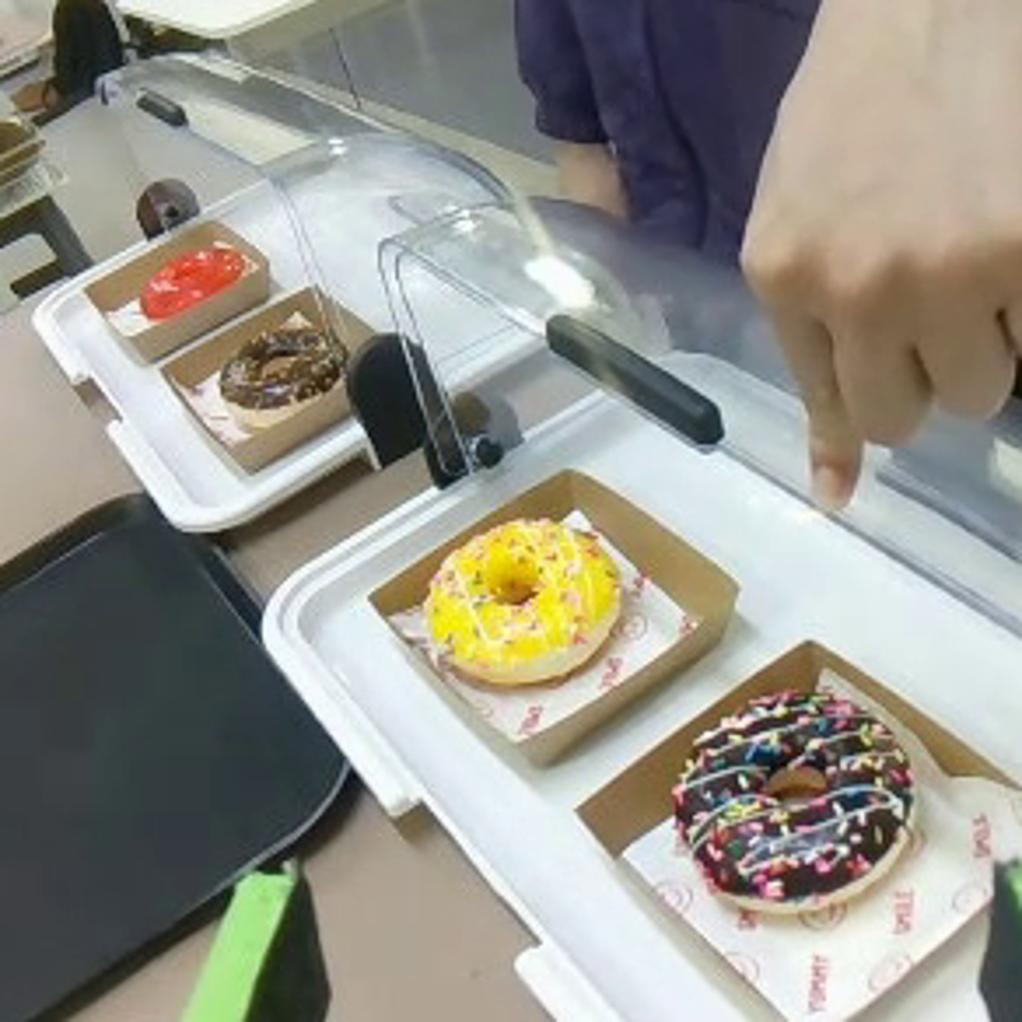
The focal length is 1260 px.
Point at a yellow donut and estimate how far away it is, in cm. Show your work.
Pixel: (519, 607)
Endpoints: (428, 603), (617, 603)
Apparent span = 617 - 428 = 189 px
Real span ~ 9.1 cm
Distance from the camera = focal length * real span / apparent span = 1260 * 9.1 / 189 = 60.7 cm
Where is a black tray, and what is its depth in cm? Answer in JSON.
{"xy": [85, 747], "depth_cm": 62.7}
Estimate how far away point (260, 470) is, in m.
0.765
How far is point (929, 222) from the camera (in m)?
0.290
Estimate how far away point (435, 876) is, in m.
0.520
